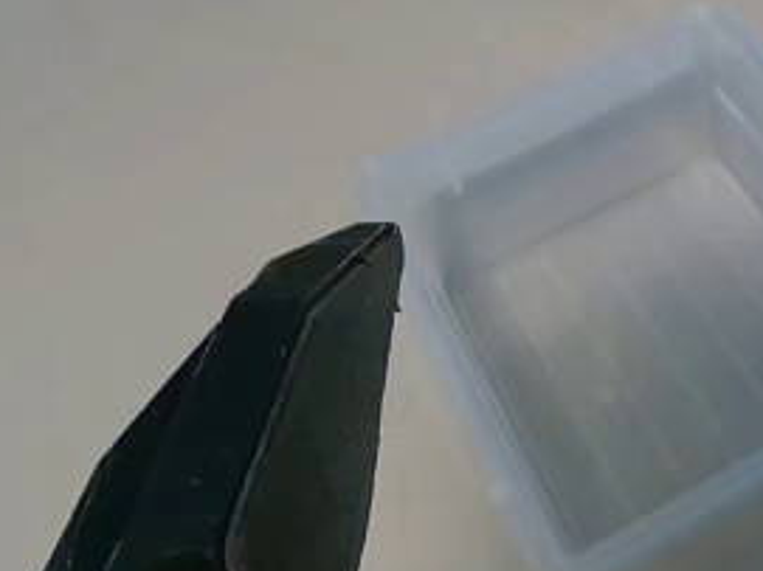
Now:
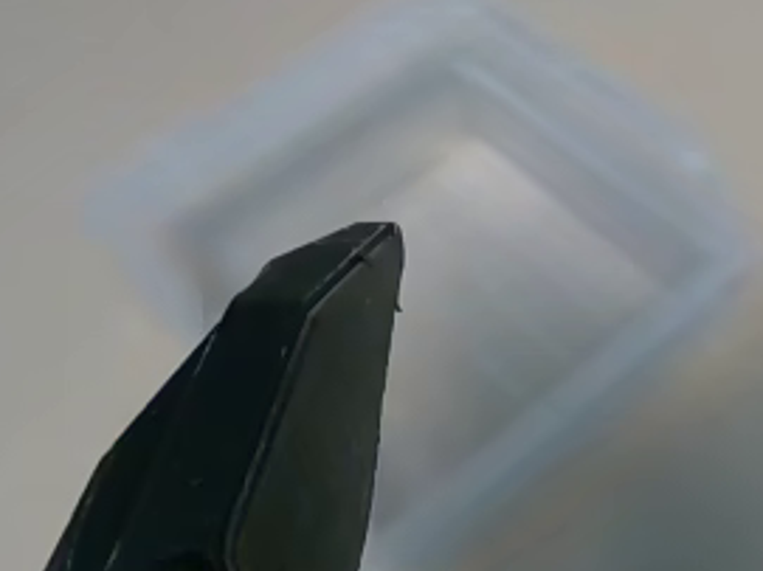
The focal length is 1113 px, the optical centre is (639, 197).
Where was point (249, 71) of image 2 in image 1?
[513, 52]
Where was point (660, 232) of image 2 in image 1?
out of view
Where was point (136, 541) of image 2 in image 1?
on the gripper
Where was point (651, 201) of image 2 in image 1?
out of view
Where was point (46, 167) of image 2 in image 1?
[323, 115]
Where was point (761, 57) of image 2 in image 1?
out of view
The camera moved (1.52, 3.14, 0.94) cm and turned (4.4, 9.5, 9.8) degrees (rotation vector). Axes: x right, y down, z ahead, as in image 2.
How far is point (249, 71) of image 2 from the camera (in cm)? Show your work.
Match in image 1: (513, 52)
Lens distortion: small
Without the rotation = (513, 52) rotated by (-4.4, -9.5, -9.8) degrees = (306, 175)
Parallax in y = 175 - 71 = 104 px
Pixels from centre = 175 - 197 = -22 px
Depth = (focal length × move down - pixels from centre × move ahead) / parallax = (1113 × 3.14 - (-22) × 0.94) / 104 = (3494.82 - (-20.68)) / 104 = 3515.5 / 104 = 33.8 cm
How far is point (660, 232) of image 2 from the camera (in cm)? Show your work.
Match in image 1: out of view, so can't triangulate
Depth ≈ 26.7 cm
